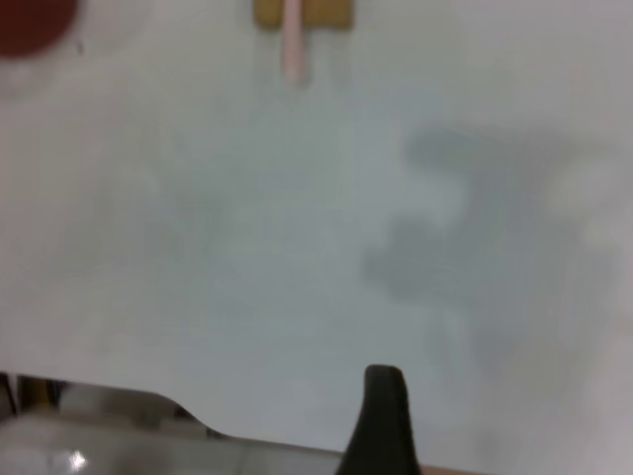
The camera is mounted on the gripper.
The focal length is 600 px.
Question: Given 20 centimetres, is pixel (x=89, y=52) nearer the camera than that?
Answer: no

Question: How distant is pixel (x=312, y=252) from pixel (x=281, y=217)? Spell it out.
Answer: three centimetres

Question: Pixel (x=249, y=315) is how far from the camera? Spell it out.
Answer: forty-two centimetres

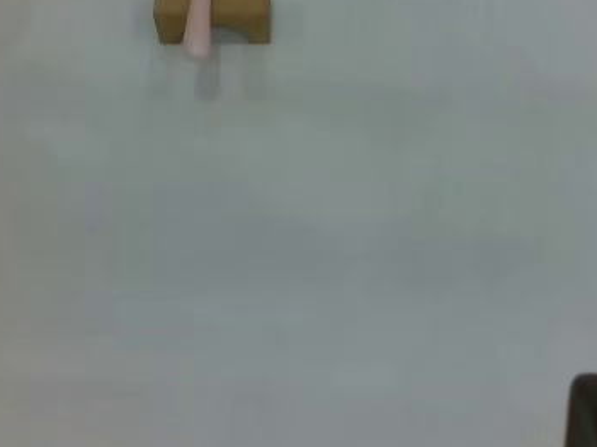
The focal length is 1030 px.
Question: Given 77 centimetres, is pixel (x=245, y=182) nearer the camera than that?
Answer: yes

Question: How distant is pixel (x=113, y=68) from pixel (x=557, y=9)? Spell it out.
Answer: twenty-five centimetres

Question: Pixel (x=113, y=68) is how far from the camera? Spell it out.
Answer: fifty-six centimetres

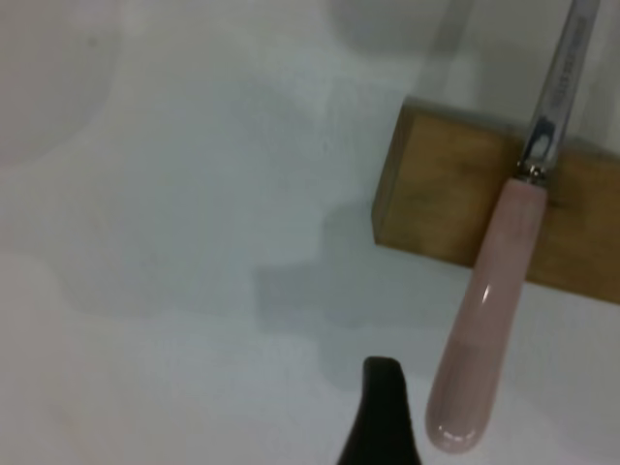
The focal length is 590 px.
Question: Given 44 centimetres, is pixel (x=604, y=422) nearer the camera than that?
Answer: yes

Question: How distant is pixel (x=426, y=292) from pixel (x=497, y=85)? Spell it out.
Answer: six centimetres

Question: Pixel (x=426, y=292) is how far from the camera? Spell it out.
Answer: eighteen centimetres

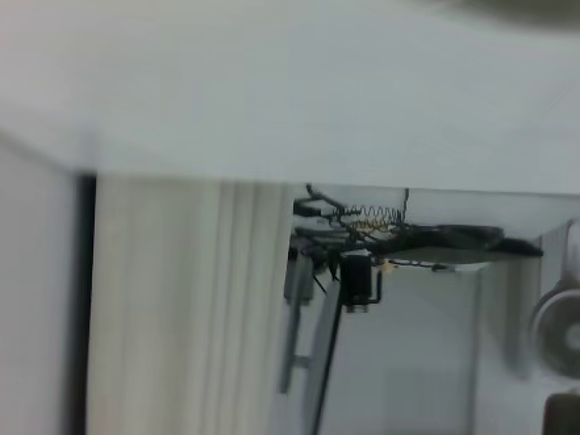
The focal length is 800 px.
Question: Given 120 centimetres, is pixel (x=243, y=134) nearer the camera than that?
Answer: yes

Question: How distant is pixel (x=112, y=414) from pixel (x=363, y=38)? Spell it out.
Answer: fifty centimetres

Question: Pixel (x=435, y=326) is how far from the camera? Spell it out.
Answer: two hundred twenty-seven centimetres

